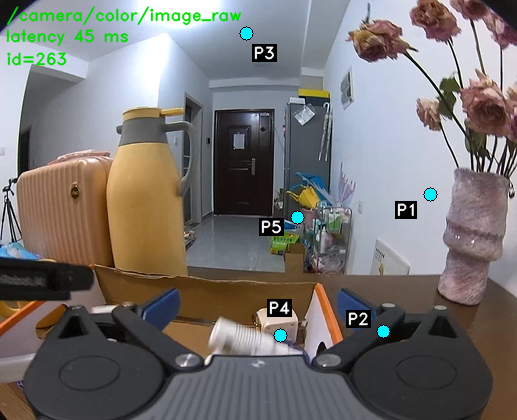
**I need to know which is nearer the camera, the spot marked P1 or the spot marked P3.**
the spot marked P1

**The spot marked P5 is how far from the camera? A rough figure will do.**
roughly 2.9 m

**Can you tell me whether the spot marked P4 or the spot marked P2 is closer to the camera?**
the spot marked P2

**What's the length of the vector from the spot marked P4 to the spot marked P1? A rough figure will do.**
roughly 0.9 m

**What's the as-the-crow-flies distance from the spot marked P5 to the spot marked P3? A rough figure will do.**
roughly 2.5 m

